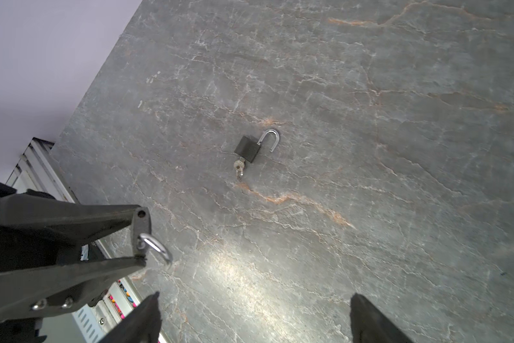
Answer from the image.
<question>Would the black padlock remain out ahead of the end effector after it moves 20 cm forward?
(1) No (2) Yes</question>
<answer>(2)</answer>
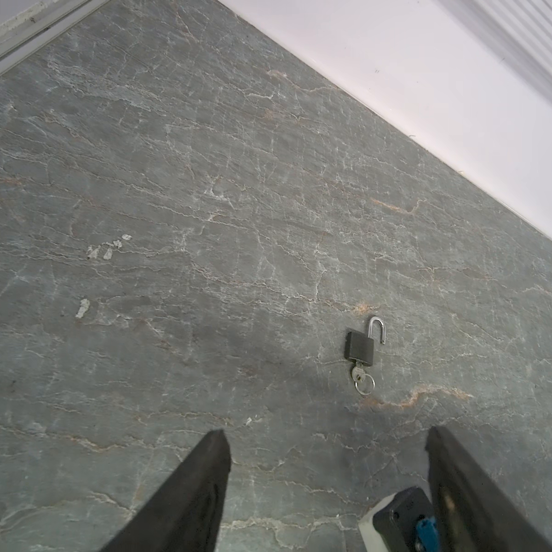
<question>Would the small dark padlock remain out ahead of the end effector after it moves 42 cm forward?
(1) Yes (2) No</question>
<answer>(2)</answer>
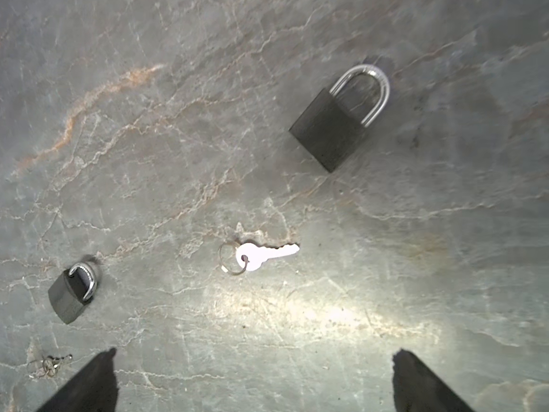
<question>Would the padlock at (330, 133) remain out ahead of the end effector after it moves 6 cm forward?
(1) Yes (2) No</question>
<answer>(1)</answer>
